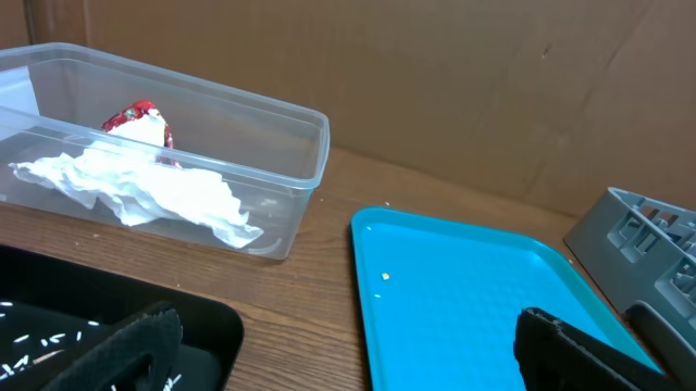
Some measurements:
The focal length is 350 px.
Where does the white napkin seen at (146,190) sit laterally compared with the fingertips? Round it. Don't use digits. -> Left eighteen centimetres.
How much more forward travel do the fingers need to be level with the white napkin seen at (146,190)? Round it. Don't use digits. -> Twenty-one centimetres.
